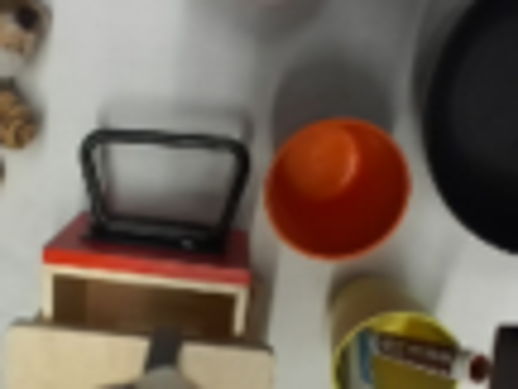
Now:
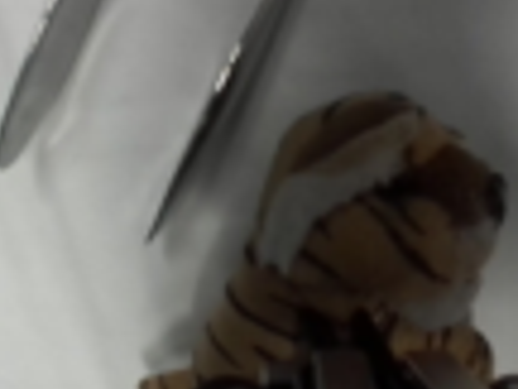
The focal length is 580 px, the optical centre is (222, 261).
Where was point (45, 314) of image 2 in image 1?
out of view
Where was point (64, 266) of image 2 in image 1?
out of view
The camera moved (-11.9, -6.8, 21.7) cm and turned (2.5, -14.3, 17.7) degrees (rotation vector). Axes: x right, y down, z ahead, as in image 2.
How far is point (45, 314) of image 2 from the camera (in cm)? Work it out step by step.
In image 1: out of view, so can't triangulate
Depth: about 22.2 cm
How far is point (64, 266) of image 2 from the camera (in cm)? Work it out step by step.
In image 1: out of view, so can't triangulate
Depth: about 21.4 cm
